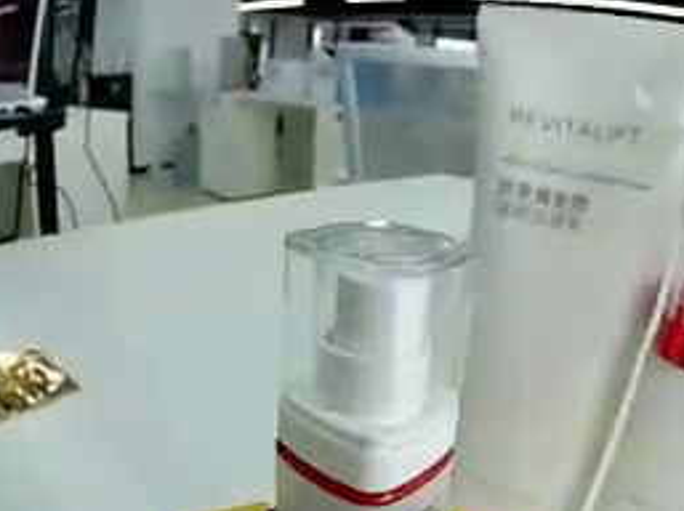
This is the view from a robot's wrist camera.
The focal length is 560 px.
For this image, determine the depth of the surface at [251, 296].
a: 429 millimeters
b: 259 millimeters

a: 429 millimeters

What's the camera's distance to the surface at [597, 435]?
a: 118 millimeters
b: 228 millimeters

a: 118 millimeters

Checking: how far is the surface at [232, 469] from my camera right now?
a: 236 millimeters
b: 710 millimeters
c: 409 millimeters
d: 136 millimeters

a: 236 millimeters

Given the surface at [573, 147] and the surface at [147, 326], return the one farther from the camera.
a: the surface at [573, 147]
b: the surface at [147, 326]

b: the surface at [147, 326]

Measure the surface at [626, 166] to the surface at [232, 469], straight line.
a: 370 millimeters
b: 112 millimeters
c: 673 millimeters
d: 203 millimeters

d: 203 millimeters

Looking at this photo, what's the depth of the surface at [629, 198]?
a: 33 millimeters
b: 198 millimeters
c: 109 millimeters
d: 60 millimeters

c: 109 millimeters

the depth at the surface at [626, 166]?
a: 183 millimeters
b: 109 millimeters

b: 109 millimeters

